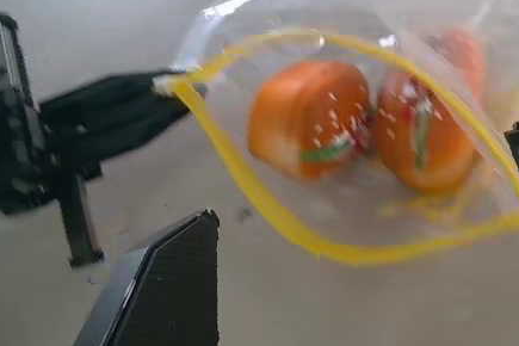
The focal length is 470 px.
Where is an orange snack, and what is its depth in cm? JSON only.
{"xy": [310, 110], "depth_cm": 20.8}
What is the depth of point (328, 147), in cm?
21.4
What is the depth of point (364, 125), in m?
0.23
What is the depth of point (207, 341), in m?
0.09
